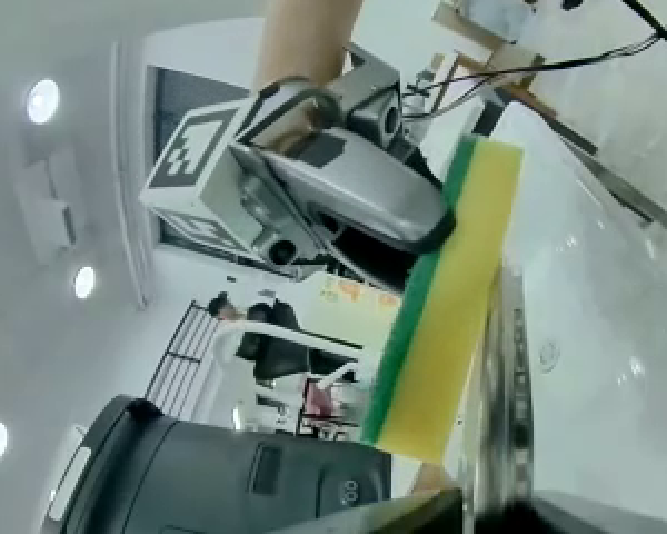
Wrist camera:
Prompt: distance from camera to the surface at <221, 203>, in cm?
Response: 19.0 cm

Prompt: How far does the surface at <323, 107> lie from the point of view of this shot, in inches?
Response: 7.3 in

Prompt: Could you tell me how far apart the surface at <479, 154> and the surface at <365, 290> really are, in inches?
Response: 18.9 in

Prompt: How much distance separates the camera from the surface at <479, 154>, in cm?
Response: 13.7 cm

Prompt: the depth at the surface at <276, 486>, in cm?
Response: 56.7 cm

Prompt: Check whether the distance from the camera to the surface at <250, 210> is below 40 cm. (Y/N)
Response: Y

